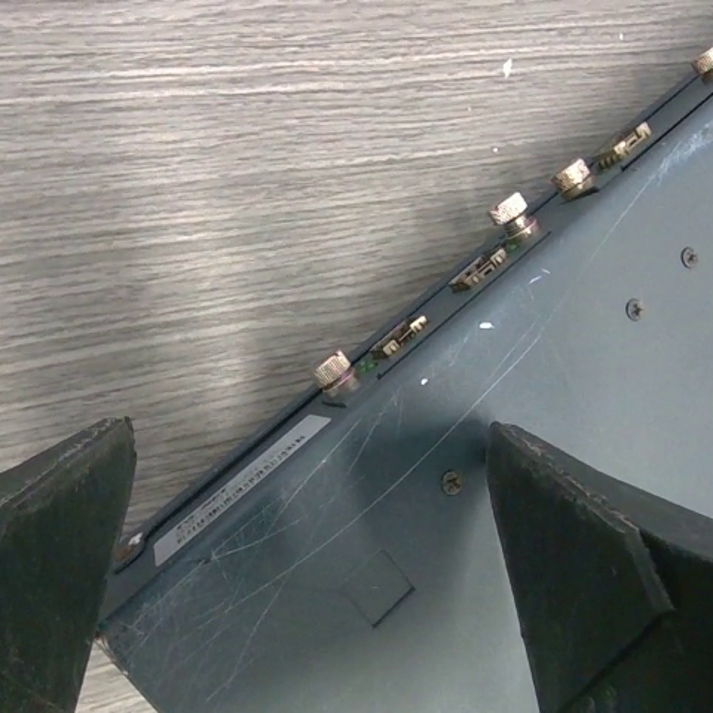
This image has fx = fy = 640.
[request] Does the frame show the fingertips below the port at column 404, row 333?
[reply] Yes.
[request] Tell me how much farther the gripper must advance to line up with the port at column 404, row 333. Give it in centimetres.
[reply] Something like 2.7 cm.
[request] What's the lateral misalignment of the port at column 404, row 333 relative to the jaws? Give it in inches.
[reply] Just about 1.0 in right.
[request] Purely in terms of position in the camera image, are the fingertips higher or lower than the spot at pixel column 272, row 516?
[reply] The fingertips are higher in the camera image.
